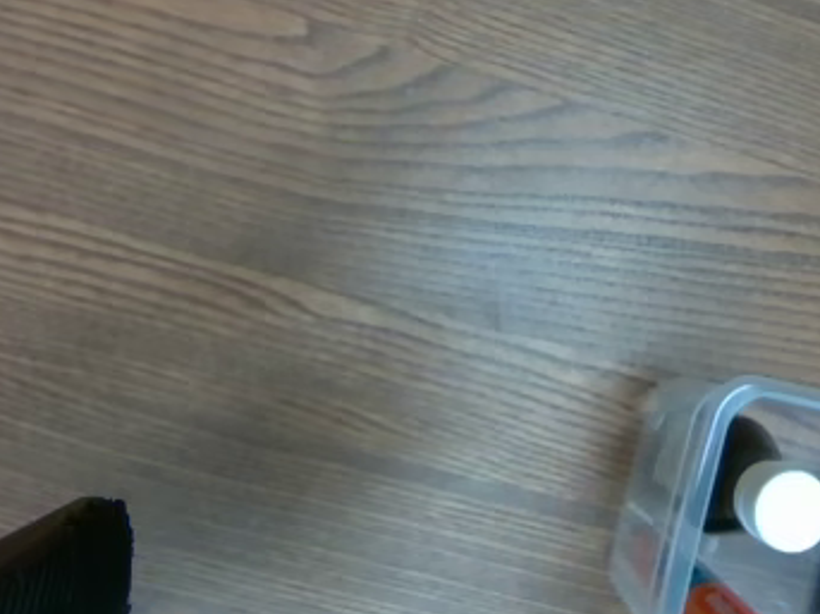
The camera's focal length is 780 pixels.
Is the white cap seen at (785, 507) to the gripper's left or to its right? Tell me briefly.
I'd say right.

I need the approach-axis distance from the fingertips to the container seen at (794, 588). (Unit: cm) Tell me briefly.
Around 21.9 centimetres to go.

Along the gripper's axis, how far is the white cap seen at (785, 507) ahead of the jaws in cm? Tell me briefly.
About 14.3 centimetres along the axis.

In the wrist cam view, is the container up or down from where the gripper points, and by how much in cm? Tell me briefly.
Estimate: 25.5 centimetres down.

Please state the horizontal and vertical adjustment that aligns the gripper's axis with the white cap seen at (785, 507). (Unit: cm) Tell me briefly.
The gripper should go 10.4 centimetres right and 12.8 centimetres down.

